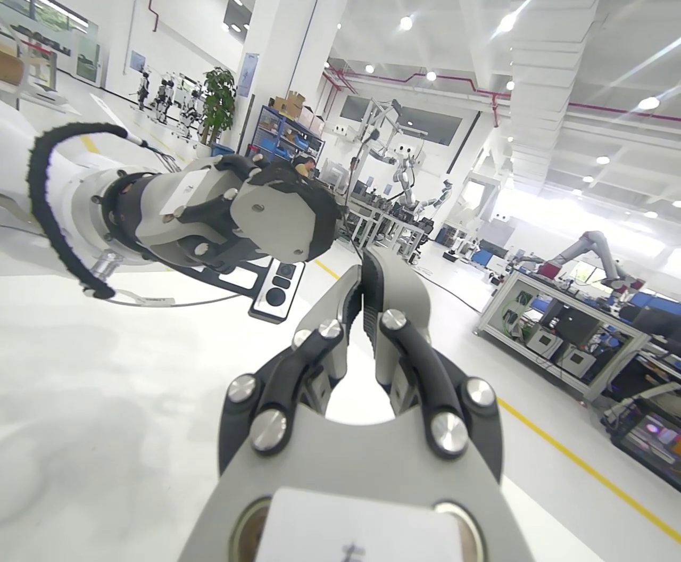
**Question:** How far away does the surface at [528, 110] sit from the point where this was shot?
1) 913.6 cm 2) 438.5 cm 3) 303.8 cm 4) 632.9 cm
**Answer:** 2

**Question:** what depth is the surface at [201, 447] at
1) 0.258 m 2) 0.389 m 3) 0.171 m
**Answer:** 1

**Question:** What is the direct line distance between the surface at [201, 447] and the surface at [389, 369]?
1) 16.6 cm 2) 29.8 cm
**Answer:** 2

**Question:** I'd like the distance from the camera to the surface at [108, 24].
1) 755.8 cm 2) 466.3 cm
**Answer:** 2

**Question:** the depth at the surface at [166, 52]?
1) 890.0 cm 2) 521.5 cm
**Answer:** 2

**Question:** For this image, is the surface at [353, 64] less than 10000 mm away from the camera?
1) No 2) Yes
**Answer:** 2

